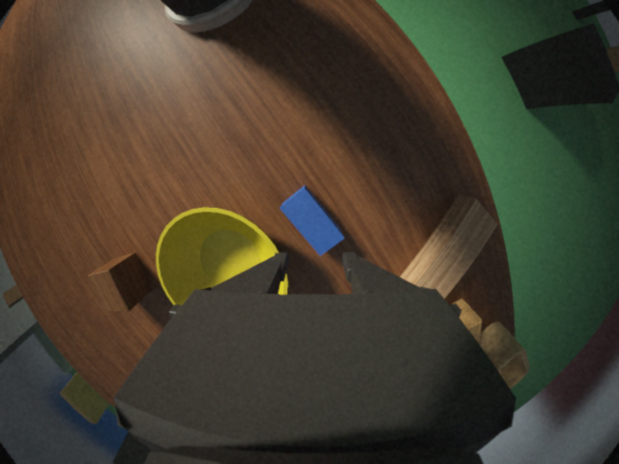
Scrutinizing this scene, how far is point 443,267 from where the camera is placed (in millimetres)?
178

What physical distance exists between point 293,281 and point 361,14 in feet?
0.846

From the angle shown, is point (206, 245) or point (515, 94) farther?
point (515, 94)

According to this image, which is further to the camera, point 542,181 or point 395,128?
point 542,181

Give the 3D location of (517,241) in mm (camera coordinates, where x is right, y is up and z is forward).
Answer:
(1258, -55, 1007)

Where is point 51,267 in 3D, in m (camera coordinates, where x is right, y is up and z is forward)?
(-0.452, -0.062, 0.222)

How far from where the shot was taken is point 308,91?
6.42 inches

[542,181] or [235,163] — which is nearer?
[235,163]

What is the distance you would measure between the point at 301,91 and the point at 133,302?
256mm

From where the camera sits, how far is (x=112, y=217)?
7.68 inches

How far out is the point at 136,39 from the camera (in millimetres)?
136

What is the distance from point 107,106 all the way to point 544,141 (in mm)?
1819

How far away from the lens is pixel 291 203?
168 mm

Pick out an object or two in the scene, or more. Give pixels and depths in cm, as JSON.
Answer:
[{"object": "bowl", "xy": [209, 250], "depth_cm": 20.0}, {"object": "block", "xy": [312, 220], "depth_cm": 17.1}, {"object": "cube", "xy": [120, 283], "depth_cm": 17.4}]

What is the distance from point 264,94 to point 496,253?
11.29 inches

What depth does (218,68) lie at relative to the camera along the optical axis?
0.508ft

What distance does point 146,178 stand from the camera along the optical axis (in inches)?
7.23

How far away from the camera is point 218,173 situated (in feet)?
0.602
